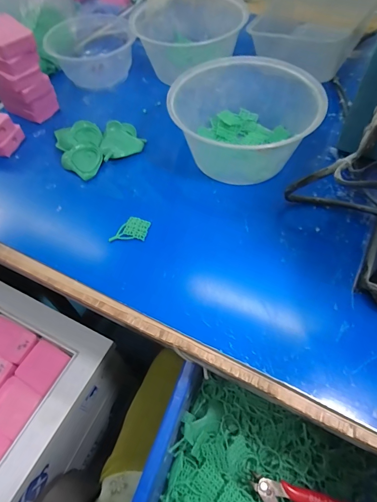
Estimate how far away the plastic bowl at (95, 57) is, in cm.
52.6
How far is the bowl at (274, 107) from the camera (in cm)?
39.9
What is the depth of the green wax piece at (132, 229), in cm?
35.9
